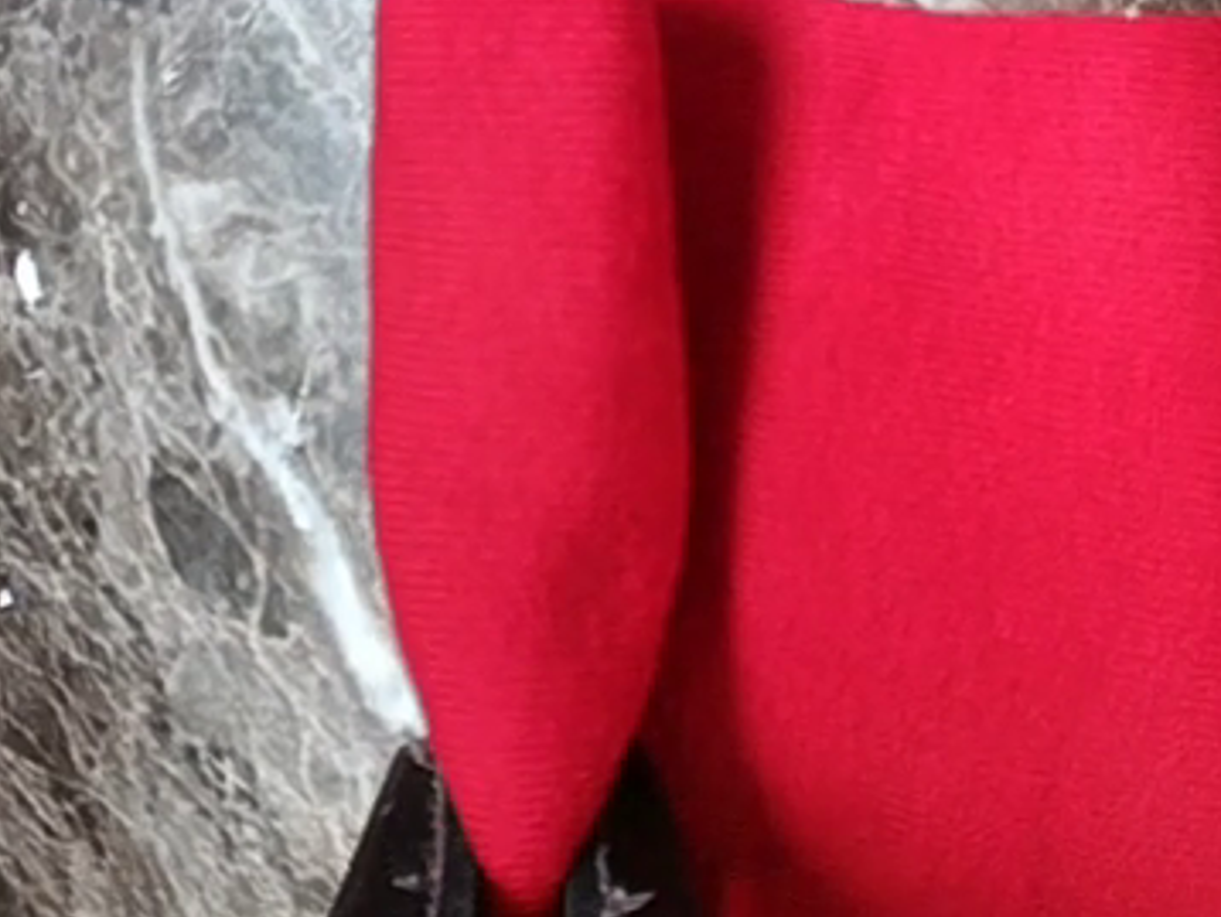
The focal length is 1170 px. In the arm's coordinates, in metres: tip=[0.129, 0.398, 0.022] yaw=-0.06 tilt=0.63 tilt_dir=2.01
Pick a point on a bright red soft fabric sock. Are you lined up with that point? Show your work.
Bright red soft fabric sock: pixel (1052, 444)
Where the gripper would land if lowered straight down: (519, 810)
Error right in the image ≈ 0.035 m
Error up in the image ≈ 0.026 m
Image right, in the arm's axes = (cos(yaw), sin(yaw)) = (cos(-0.06), sin(-0.06)) = (0.998, -0.060)
Image up, in the arm's axes = (-sin(yaw), cos(yaw)) = (0.060, 0.998)
Move = error right × image right + error up × image up = 0.035 × (0.998, -0.060) + 0.026 × (0.060, 0.998) = (0.036, 0.024) m
Goal = tip + move = (0.129, 0.398) + (0.036, 0.024) = (0.165, 0.422) m
Length of the move = √(0.036² + 0.024²) = 0.043 m
Lined up (within 0.02 m)? 0.043 ≥ 0.02, so no
